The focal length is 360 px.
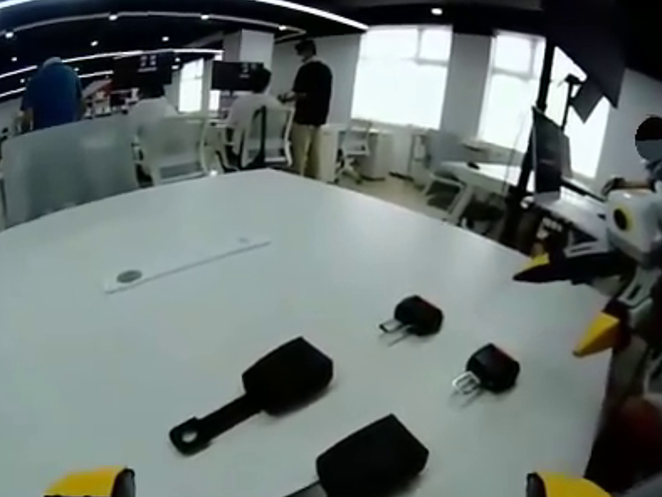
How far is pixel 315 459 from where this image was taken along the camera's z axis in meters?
0.238

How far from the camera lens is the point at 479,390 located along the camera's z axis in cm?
32.0

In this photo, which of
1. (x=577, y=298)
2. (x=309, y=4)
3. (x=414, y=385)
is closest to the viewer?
(x=414, y=385)

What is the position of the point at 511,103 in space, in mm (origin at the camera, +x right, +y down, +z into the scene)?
(2237, -1906, 3818)

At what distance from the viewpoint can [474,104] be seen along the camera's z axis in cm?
409.3

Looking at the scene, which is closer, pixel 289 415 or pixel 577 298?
pixel 289 415

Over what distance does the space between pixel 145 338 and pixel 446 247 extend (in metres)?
0.557

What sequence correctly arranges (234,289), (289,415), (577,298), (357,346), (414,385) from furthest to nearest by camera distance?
(577,298), (234,289), (357,346), (414,385), (289,415)

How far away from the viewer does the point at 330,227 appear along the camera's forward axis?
2.354 ft

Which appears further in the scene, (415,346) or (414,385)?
(415,346)

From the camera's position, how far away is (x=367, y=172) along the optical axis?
4925 millimetres

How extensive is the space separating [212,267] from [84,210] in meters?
0.548

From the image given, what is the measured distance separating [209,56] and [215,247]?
6.749m

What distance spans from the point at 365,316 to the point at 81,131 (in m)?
1.047

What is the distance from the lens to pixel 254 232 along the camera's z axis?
66.0 centimetres

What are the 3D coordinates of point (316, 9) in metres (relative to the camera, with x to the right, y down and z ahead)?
(-0.196, -3.739, 4.609)

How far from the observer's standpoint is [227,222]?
705 mm

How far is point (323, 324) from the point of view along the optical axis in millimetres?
407

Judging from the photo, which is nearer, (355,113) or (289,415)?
(289,415)

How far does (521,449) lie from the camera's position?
0.249 metres

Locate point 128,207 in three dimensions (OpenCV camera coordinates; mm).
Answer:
(-500, -119, 785)

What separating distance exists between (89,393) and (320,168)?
3.790 m

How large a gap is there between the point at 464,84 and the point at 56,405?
16.364 feet
